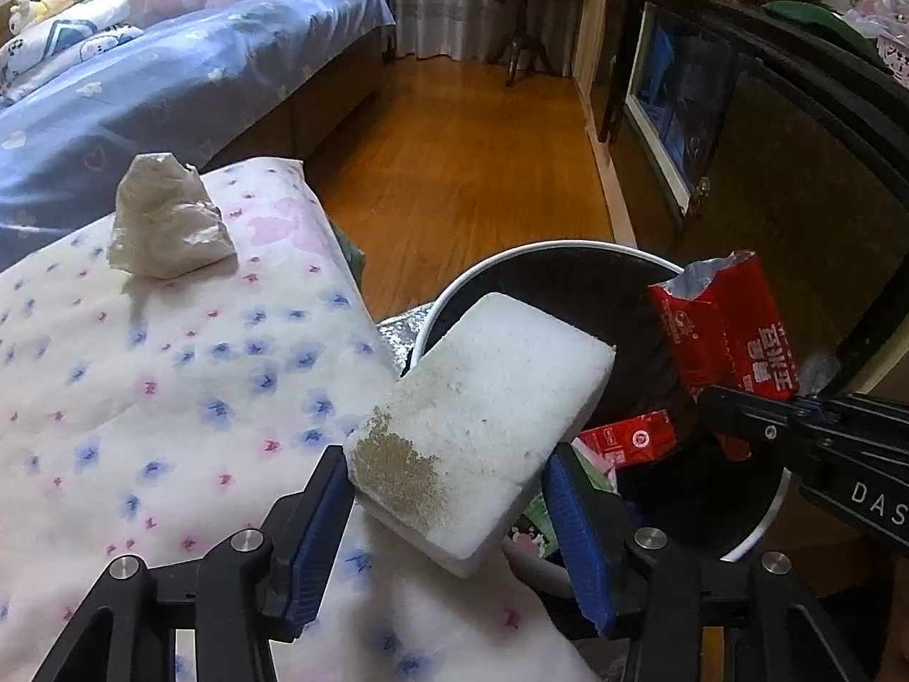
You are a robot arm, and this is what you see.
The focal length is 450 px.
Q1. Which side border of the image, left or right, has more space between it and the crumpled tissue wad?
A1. right

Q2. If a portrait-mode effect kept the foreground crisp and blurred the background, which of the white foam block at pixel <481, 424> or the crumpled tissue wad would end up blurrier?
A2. the crumpled tissue wad

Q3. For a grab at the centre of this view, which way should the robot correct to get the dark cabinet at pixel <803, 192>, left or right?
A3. right

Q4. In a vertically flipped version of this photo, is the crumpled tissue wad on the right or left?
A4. left

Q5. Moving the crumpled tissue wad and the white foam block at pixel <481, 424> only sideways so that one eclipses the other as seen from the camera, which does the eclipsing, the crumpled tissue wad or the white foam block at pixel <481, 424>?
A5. the white foam block

